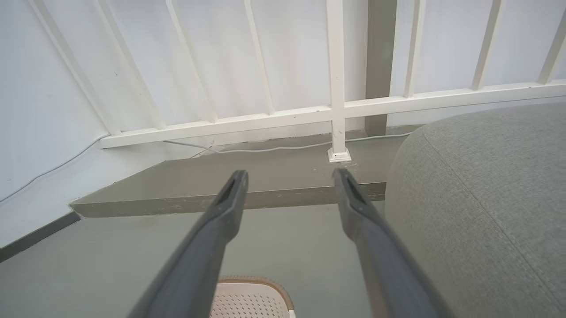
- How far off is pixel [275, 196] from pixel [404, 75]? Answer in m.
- approx. 0.634 m
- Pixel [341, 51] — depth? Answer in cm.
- approx. 57.0 cm
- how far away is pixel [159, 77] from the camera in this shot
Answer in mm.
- approx. 893 mm
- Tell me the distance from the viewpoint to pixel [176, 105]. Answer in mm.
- approx. 962 mm
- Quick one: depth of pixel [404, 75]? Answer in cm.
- approx. 77.4 cm
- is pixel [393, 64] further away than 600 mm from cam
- yes
